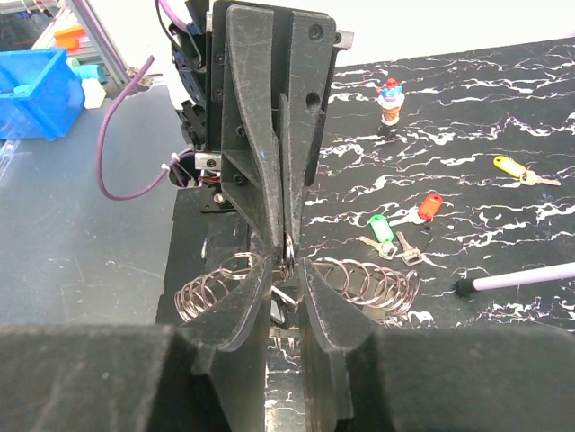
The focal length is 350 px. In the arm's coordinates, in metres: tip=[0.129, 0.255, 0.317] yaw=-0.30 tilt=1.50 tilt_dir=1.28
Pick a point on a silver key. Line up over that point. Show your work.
Silver key: at (411, 256)
Where the gripper would land: (319, 397)
Offset right in the picture ≈ 0.131 m
Offset up in the picture ≈ 0.165 m
Picture right, in the arm's axes = (cos(yaw), sin(yaw)) = (cos(-0.30), sin(-0.30)) = (0.955, -0.296)
Picture up, in the arm's axes = (-sin(yaw), cos(yaw)) = (0.296, 0.955)
Move = offset right × picture right + offset up × picture up = 0.131 × (0.955, -0.296) + 0.165 × (0.296, 0.955) = (0.174, 0.119) m
Target = tip + move = (0.129, 0.255) + (0.174, 0.119) = (0.303, 0.374) m
Distance to move = √(0.174² + 0.119²) = 0.211 m
Lined up already (within 0.02 m)? 0.211 ≥ 0.02, so no
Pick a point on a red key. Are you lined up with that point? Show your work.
Red key: at (432, 202)
Where the gripper would land: (319, 397)
Offset right in the picture ≈ 0.176 m
Offset up in the picture ≈ 0.250 m
Picture right, in the arm's axes = (cos(yaw), sin(yaw)) = (cos(-0.30), sin(-0.30)) = (0.955, -0.296)
Picture up, in the arm's axes = (-sin(yaw), cos(yaw)) = (0.296, 0.955)
Move = offset right × picture right + offset up × picture up = 0.176 × (0.955, -0.296) + 0.250 × (0.296, 0.955) = (0.242, 0.187) m
Target = tip + move = (0.129, 0.255) + (0.242, 0.187) = (0.371, 0.442) m
Distance to move = √(0.242² + 0.187²) = 0.306 m
Lined up (within 0.02 m)? 0.306 ≥ 0.02, so no
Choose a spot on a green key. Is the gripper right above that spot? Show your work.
Green key: at (384, 234)
Where the gripper would land: (319, 397)
Offset right in the picture ≈ 0.100 m
Offset up in the picture ≈ 0.202 m
Picture right, in the arm's axes = (cos(yaw), sin(yaw)) = (cos(-0.30), sin(-0.30)) = (0.955, -0.296)
Picture up, in the arm's axes = (-sin(yaw), cos(yaw)) = (0.296, 0.955)
Move = offset right × picture right + offset up × picture up = 0.100 × (0.955, -0.296) + 0.202 × (0.296, 0.955) = (0.155, 0.163) m
Target = tip + move = (0.129, 0.255) + (0.155, 0.163) = (0.284, 0.418) m
Distance to move = √(0.155² + 0.163²) = 0.225 m
Lined up (within 0.02 m)? 0.225 ≥ 0.02, so no
